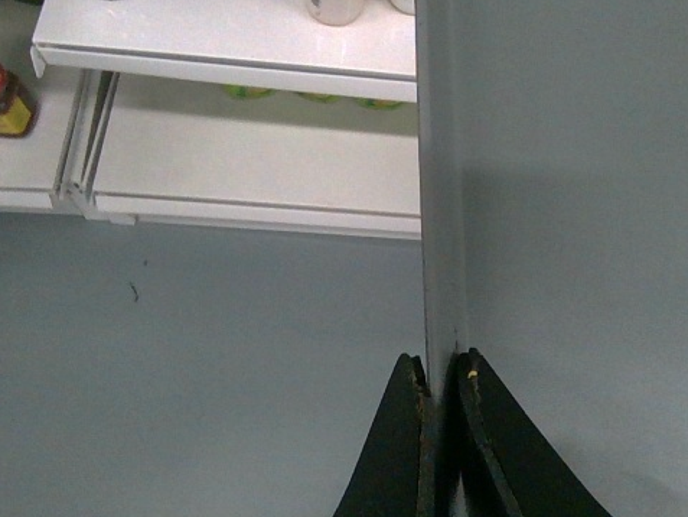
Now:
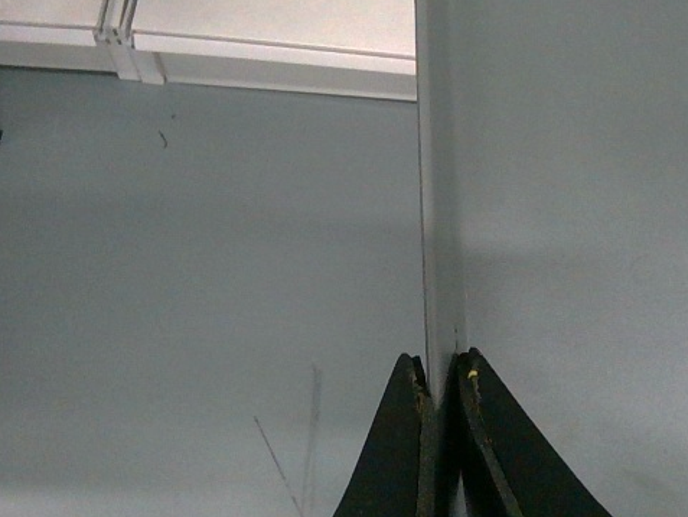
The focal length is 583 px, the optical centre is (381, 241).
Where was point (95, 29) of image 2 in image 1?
[52, 190]
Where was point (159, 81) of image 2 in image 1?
[129, 221]
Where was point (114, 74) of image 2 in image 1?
[80, 216]
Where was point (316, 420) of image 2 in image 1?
out of view
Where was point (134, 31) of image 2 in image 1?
[96, 192]
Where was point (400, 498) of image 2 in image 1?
on the gripper
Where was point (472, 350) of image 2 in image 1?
on the gripper
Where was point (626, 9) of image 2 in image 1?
out of view
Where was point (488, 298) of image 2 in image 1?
moved
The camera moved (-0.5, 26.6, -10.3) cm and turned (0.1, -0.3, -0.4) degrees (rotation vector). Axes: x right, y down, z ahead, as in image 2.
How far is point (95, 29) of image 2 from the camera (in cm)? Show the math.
Match in image 1: (52, 190)
Lens distortion: small
Corrected for the turn = (52, 190) rotated by (-0.1, 0.3, 0.4) degrees = (56, 189)
Disparity in y = 189 - 29 = 160 px
Pixels from centre = 189 - 241 = -52 px
Depth = (focal length · move down - pixels from centre · move ahead) / disparity = (583 · 26.6 - (-52) · (-10.3)) / 160 = (15507.8 - 535.6) / 160 = 14972.2 / 160 = 93.6 cm
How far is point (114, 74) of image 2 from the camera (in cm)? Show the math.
Match in image 1: (80, 216)
Lens distortion: small
Corrected for the turn = (80, 216) rotated by (-0.1, 0.3, 0.4) degrees = (84, 215)
Disparity in y = 215 - 74 = 141 px
Pixels from centre = 215 - 241 = -26 px
Depth = (focal length · move down - pixels from centre · move ahead) / disparity = (583 · 26.6 - (-26) · (-10.3)) / 141 = (15507.8 - 267.8) / 141 = 15240 / 141 = 108.1 cm
